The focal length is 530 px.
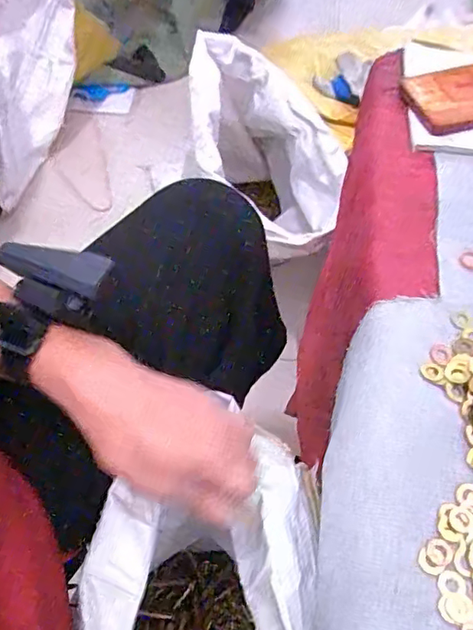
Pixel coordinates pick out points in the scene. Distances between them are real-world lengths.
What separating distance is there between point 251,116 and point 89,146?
19.07 inches

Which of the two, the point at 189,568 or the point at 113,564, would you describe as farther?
the point at 189,568

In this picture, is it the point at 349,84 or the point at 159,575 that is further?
the point at 349,84

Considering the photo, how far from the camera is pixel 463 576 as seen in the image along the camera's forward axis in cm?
30.0

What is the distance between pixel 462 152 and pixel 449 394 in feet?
0.813

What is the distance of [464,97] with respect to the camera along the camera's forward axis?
536 mm

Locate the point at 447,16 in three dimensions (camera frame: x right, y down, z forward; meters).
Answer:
(0.440, -0.612, 1.279)

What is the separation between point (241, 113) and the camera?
89.0cm

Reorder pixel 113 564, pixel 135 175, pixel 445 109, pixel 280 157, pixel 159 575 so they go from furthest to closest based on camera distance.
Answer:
pixel 135 175, pixel 280 157, pixel 159 575, pixel 445 109, pixel 113 564

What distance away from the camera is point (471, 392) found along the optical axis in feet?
1.210

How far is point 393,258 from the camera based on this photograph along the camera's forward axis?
0.448 meters

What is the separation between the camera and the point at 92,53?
4.426 feet

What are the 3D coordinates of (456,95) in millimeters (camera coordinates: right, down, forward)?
(198, -192, 537)

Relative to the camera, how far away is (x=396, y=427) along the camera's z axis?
358mm

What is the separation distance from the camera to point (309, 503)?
16.40 inches

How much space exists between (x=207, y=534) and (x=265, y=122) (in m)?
0.616

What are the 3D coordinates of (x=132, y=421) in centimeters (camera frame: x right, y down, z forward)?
(-6.2, 6.4, 30.1)

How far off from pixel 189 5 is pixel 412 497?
1.153 meters

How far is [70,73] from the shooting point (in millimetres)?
1077

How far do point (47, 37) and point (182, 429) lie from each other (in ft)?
3.141

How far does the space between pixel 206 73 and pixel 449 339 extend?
21.02 inches

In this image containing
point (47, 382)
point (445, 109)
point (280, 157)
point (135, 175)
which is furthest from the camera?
point (135, 175)

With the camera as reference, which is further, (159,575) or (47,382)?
(159,575)
